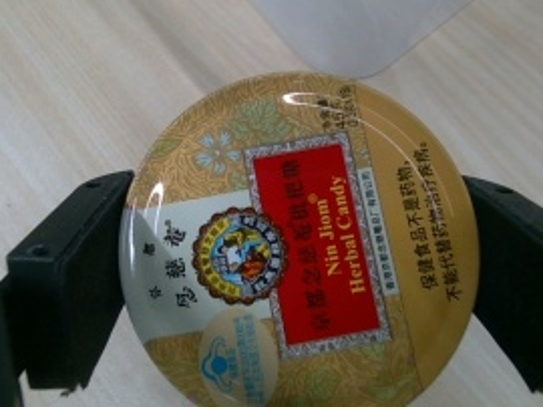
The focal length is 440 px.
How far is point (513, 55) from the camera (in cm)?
20.5
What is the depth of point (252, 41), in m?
0.203
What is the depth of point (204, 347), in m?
0.077
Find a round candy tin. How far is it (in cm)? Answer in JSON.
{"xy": [298, 250], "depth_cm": 7.8}
